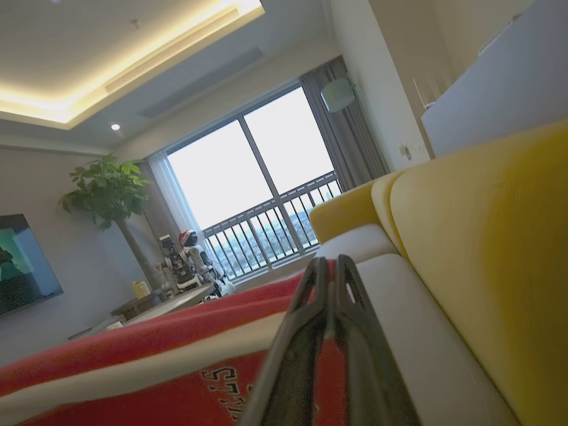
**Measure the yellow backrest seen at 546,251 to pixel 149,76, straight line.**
3.44 metres

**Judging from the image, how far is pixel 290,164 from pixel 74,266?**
2.49 metres

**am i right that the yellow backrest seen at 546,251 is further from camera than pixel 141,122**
Nope

